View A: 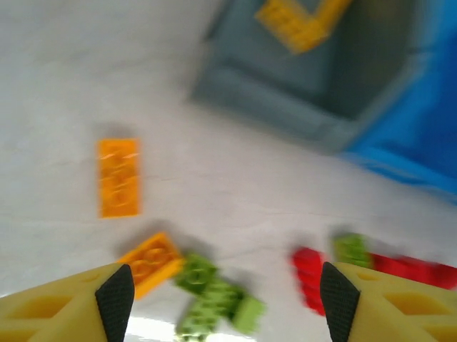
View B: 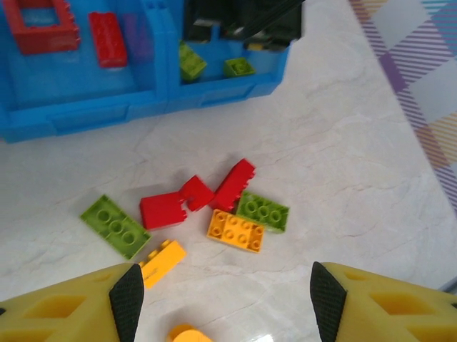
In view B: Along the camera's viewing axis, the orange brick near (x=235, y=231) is 31 cm out.
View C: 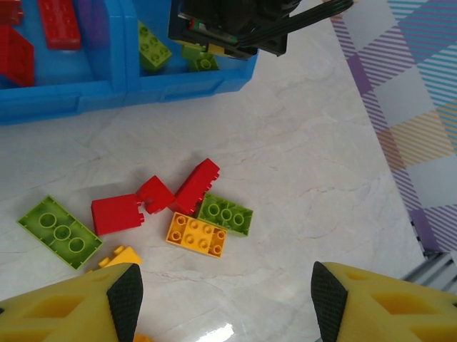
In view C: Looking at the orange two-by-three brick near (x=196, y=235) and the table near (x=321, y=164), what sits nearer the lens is the orange two-by-three brick.
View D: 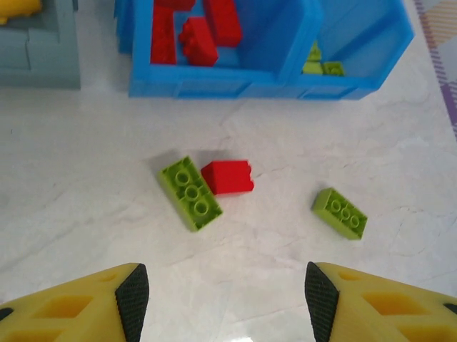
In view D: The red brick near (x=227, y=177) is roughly 4 cm across.
